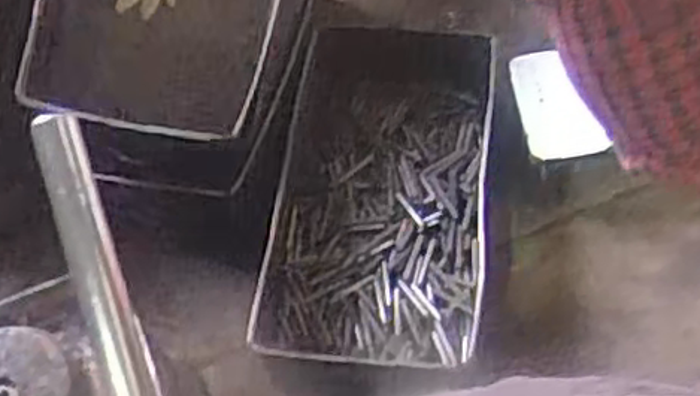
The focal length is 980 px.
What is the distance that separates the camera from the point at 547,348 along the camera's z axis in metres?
1.513

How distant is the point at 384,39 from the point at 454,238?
357mm

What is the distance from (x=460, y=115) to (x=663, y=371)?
54.5 centimetres

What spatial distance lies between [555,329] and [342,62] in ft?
1.845

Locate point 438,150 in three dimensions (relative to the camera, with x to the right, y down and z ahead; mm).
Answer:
(151, -82, 1676)

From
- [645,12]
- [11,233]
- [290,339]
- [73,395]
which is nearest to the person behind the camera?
[645,12]

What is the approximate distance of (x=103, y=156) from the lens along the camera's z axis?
4.899 ft

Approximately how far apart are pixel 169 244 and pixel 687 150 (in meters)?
1.216

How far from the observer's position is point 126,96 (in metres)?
1.610

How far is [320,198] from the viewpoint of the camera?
1.635 m

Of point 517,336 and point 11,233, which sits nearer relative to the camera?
point 517,336

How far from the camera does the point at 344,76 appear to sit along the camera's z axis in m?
1.652

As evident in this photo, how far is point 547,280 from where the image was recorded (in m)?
1.584

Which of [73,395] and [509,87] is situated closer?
[73,395]

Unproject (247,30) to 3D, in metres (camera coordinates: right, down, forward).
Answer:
(-0.172, -0.279, 1.643)

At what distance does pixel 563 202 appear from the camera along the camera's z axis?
1625 millimetres

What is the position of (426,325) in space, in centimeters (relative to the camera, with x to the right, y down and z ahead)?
(11.7, 19.5, 150.1)

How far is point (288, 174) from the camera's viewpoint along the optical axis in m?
1.620

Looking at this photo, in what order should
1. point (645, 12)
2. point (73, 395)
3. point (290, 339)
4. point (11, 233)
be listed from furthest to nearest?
point (11, 233)
point (290, 339)
point (73, 395)
point (645, 12)

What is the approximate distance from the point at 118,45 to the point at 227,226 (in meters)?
0.337

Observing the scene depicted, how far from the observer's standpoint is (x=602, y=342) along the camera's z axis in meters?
1.520

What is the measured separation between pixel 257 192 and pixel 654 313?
2.191 ft

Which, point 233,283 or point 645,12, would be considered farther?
point 233,283
